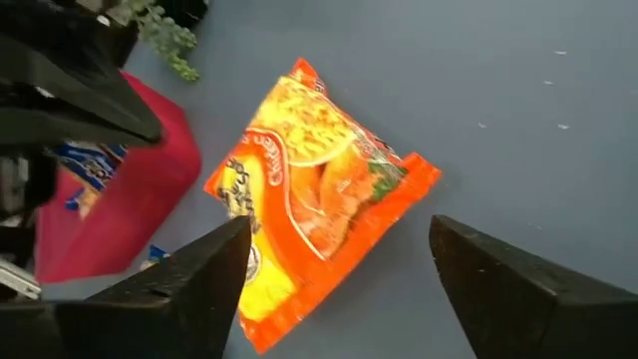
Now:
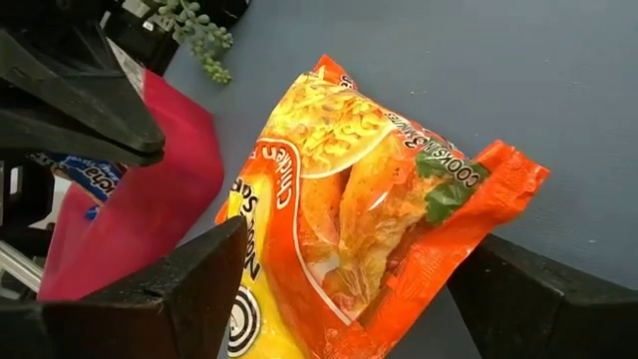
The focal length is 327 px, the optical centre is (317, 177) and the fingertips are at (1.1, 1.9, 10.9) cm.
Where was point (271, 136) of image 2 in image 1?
[259, 126]
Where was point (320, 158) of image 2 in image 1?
[303, 151]
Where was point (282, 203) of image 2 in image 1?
[275, 182]
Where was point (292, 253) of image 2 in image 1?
[285, 217]
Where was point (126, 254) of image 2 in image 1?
[117, 235]
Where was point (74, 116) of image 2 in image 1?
[105, 118]
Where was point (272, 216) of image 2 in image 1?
[266, 190]
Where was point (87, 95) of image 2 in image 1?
[111, 101]
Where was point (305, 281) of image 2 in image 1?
[295, 234]
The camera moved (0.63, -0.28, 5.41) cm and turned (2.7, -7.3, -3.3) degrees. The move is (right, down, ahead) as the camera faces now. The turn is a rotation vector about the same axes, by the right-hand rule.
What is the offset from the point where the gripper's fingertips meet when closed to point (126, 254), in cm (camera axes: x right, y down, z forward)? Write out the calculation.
Match in image 1: (117, 235)
Lens distortion: small
Without the rotation = (117, 235) rotated by (-2.7, 7.3, 3.3) degrees = (166, 237)
Shift in x = 166 - 126 = 40 px
Pixels from centre = 166 - 317 = -151 px
Depth = (focal length · move right - pixels from centre · move ahead) / shift = (327 · 0.63 - (-151) · 5.41) / 40 = (206.01 - (-816.91)) / 40 = 1022.92 / 40 = 25.6 cm
Right of the camera ≈ -15.2 cm
Down from the camera ≈ 6.1 cm
Offset = (right, down, depth) - fingertips = (-15.2, 6.1, 25.6) - (1.1, 1.9, 10.9) = (-16.3, 4.2, 14.7) cm
Between the fingers? no
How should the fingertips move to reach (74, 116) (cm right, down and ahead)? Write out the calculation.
Match in image 1: (105, 118)
Lens distortion: small
Without the rotation = (105, 118) rotated by (-2.7, 7.3, 3.3) degrees = (164, 127)
Shift in x = 164 - 74 = 90 px
Pixels from centre = 164 - 317 = -153 px
Depth = (focal length · move right - pixels from centre · move ahead) / shift = (327 · 0.63 - (-153) · 5.41) / 90 = (206.01 - (-827.73)) / 90 = 1033.74 / 90 = 11.5 cm
Right of the camera = (x - centre x) · depth / focal length = (74 - 317) · 11.5 / 327 = -8.5 cm
Down from the camera = (y - centre y) · depth / focal length = (116 - 177) · 11.5 / 327 = -2.1 cm
Offset = (right, down, depth) - fingertips = (-8.5, -2.1, 11.5) - (1.1, 1.9, 10.9) = (-9.6, -4.0, 0.6) cm
Between the fingers? no
